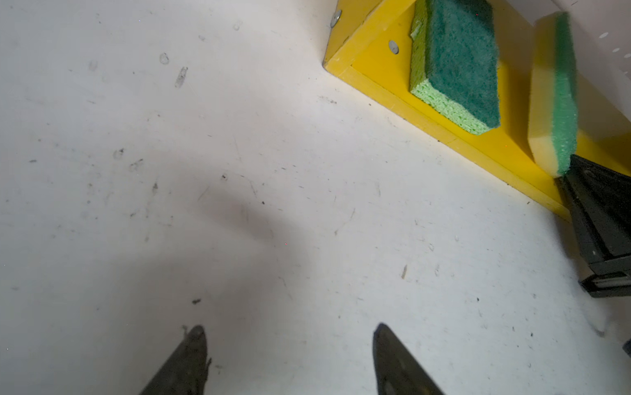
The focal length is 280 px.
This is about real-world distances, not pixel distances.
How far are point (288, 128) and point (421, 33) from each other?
123mm

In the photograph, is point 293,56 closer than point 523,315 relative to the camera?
Yes

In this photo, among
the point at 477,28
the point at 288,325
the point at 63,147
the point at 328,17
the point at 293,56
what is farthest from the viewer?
the point at 477,28

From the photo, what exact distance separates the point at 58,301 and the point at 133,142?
2.36 inches

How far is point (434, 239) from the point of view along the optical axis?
7.61 inches

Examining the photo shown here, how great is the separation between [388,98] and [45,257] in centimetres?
18.9

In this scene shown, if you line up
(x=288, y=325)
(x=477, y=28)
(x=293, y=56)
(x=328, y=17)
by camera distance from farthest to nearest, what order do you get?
(x=477, y=28) > (x=328, y=17) > (x=293, y=56) > (x=288, y=325)

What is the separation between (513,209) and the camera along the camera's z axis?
249 millimetres

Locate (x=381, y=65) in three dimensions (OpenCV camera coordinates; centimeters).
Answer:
(4.2, -8.1, 18.0)

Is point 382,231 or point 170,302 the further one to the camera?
point 382,231

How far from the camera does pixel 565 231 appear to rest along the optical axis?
289mm

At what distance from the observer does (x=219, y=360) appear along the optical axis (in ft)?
0.369

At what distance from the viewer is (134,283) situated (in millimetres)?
101

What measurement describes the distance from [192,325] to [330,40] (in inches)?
6.55

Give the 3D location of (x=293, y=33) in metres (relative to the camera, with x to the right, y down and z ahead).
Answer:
(-0.014, -0.095, 0.164)

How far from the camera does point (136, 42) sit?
4.57 inches

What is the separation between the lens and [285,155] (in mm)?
146

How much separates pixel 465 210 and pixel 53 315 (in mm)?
237

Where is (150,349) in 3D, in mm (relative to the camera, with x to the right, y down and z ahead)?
(-62, 53, 101)

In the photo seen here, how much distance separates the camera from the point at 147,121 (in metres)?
0.113

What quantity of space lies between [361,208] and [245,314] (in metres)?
0.083

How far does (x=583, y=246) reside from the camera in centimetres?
25.8

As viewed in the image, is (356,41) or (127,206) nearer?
(127,206)
